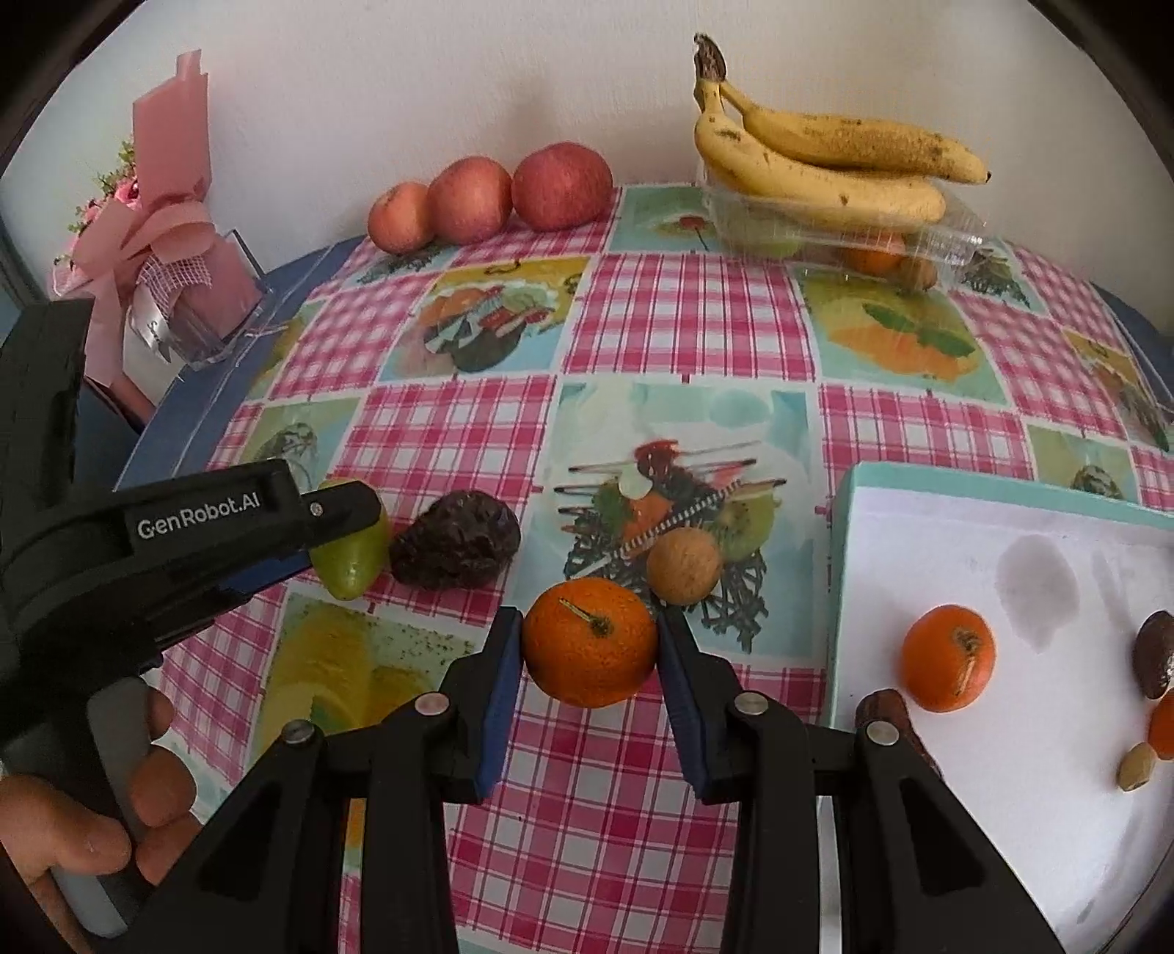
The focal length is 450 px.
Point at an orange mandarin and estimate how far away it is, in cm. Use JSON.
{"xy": [591, 641], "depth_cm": 10.5}
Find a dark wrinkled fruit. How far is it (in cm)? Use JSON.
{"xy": [456, 541], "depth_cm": 15.5}
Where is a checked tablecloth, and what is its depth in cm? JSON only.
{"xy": [588, 793], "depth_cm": 13.1}
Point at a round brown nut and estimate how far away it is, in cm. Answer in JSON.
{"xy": [684, 567], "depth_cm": 14.3}
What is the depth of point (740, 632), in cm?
14.8
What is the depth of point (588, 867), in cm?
11.8
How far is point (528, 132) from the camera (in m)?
0.301
